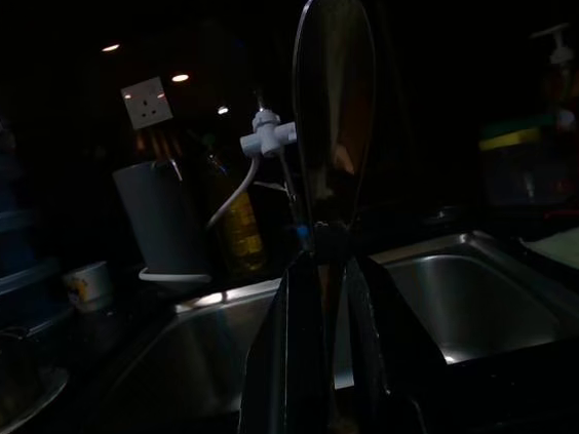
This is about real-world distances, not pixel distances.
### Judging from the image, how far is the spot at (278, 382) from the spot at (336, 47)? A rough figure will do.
It's about 3in.

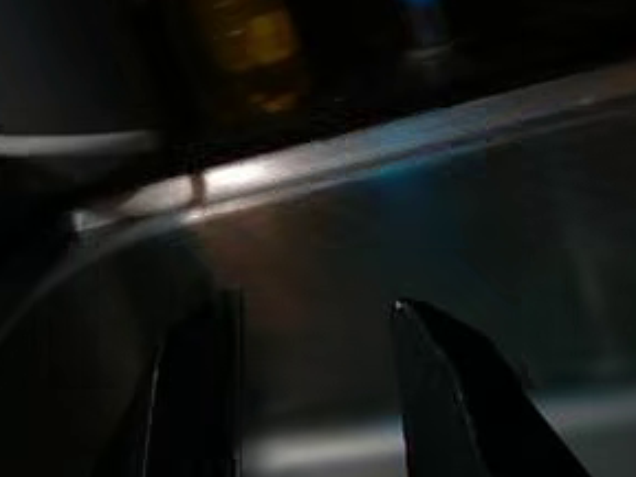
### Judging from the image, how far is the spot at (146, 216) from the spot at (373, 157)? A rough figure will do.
It's about 6in.

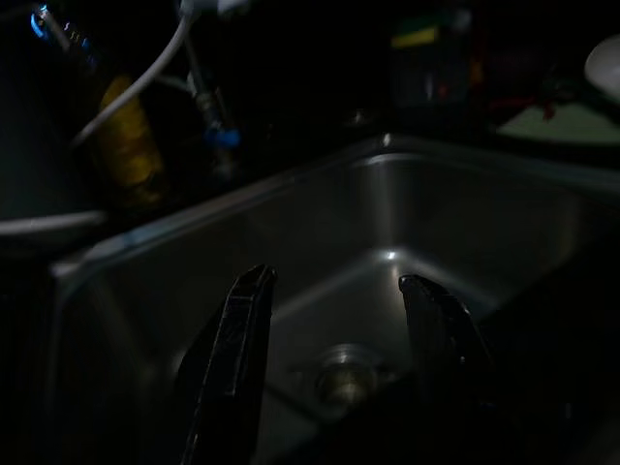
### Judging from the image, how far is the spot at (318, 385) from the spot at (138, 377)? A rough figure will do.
It's about 9in.

